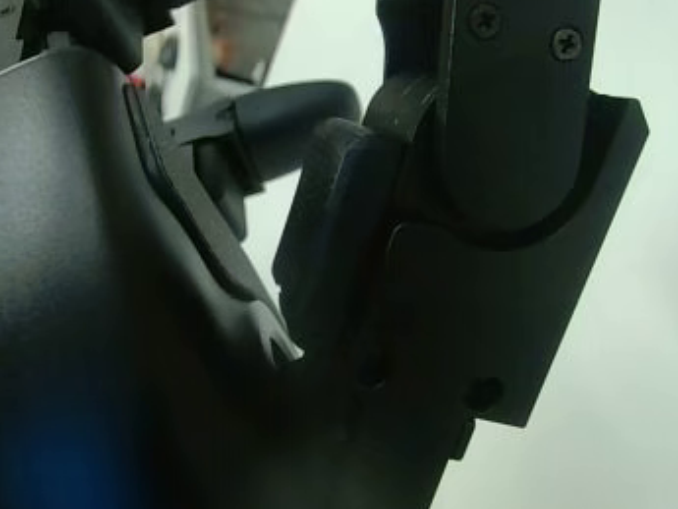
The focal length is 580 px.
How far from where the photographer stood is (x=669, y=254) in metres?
0.182

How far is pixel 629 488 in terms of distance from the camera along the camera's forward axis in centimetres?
18.7

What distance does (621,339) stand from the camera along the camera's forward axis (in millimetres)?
195

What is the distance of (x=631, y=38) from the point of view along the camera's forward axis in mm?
200

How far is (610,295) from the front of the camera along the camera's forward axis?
0.656 ft

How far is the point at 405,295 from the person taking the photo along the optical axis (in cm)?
7.4

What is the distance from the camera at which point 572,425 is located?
208mm

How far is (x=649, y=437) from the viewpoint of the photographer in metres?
0.183

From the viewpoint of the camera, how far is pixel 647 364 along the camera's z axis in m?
0.186
